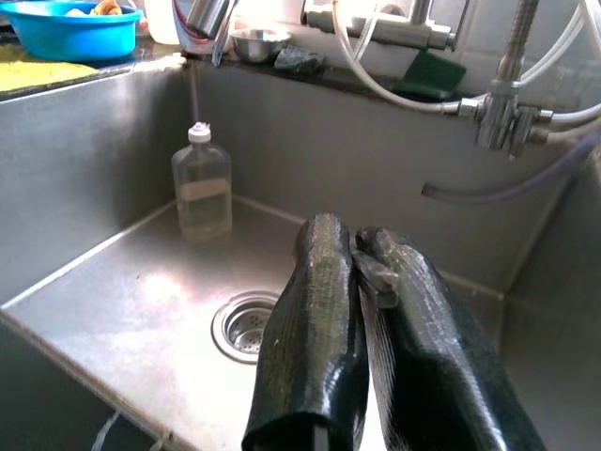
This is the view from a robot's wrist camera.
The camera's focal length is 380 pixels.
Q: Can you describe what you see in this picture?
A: I'm looking into a metal sink with a clear bottle in its back corner, hoses and taps above it, a blue basin on the ledge, and my dark gripper fingers in front.
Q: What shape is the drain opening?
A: Round
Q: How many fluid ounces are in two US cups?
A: 16 fluid ounces
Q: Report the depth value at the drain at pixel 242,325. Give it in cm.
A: 46.2
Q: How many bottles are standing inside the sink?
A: There is one bottle in the sink.
